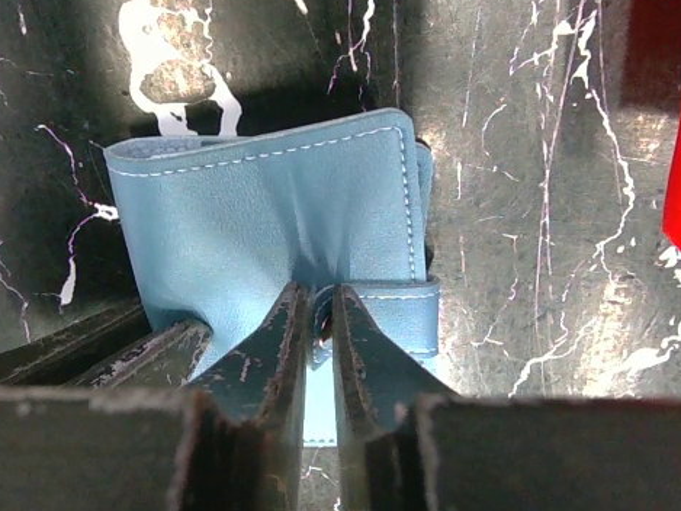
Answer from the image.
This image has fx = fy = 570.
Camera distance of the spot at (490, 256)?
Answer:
161mm
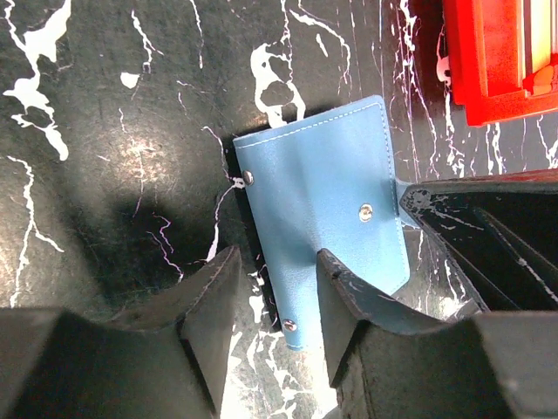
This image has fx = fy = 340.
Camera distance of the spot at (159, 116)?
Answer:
128mm
